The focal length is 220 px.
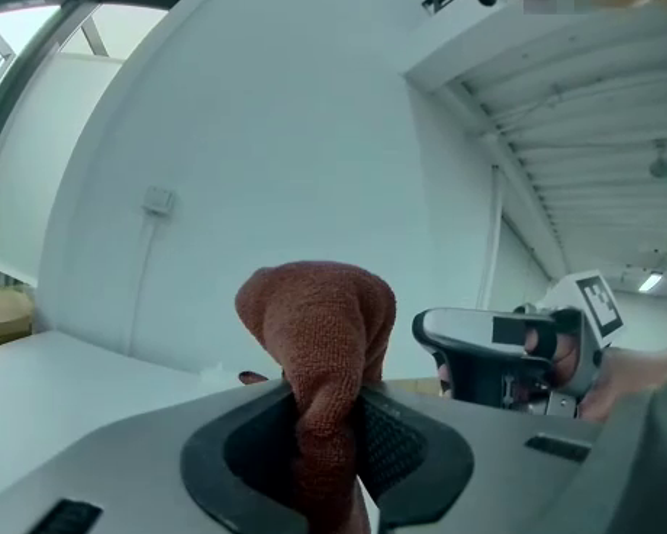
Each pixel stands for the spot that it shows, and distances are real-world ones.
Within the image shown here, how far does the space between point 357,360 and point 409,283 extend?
1.069 metres

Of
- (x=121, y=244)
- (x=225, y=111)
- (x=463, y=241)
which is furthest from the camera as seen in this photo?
(x=463, y=241)

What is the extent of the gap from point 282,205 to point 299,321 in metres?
0.726

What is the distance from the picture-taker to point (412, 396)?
0.084 meters

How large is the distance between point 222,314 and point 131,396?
14.43 inches

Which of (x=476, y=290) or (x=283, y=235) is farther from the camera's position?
(x=476, y=290)

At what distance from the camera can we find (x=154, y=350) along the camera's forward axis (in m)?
0.553

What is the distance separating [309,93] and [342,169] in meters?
0.360

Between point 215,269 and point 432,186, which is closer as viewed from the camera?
point 215,269

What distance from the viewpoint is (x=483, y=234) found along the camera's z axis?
1.497m

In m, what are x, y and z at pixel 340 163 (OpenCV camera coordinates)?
(0.031, -0.430, 0.863)

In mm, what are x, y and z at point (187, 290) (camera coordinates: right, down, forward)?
(-465, 75, 611)

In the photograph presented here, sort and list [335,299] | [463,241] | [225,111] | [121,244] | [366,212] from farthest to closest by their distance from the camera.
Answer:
[463,241]
[366,212]
[225,111]
[121,244]
[335,299]

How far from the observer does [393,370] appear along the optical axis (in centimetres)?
105.4

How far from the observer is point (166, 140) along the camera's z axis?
549mm

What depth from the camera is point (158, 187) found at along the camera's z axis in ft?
1.790

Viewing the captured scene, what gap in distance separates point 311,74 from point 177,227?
84.1 centimetres

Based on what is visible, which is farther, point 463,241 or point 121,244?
point 463,241

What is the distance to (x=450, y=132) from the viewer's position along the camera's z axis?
4.135 ft

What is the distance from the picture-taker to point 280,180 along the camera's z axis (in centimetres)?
74.8

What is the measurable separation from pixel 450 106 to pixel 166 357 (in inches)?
79.16

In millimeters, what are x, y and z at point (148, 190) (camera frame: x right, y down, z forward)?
(-569, -244, 530)

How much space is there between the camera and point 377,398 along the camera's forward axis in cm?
8.2
